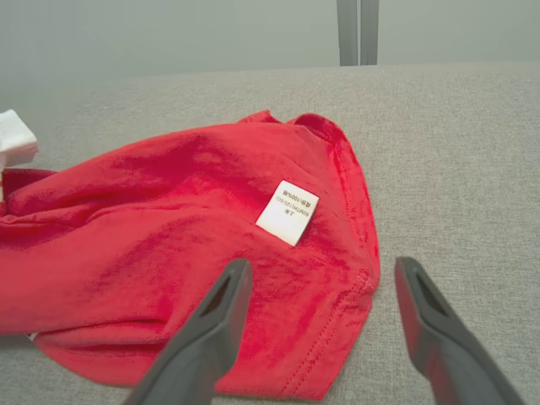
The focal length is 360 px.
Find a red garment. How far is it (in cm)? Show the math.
Pixel: (81, 261)
Edges: (102, 382), (115, 150)
Apparent size = sqrt((115 - 102)**2 + (382 - 150)**2) = 232 px
Physical size ~ 13.8 cm
Distance from the camera = focal length * physical size / apparent size = 360 * 13.8 / 232 = 21.4 cm
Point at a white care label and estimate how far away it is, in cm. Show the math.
Pixel: (285, 216)
Edges: (275, 235), (301, 189)
Apparent size = sqrt((301 - 275)**2 + (235 - 189)**2) = 53 px
Physical size ~ 3.1 cm
Distance from the camera = focal length * physical size / apparent size = 360 * 3.1 / 53 = 21.1 cm
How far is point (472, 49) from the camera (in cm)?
66.3
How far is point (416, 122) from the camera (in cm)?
31.2
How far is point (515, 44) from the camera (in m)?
0.65
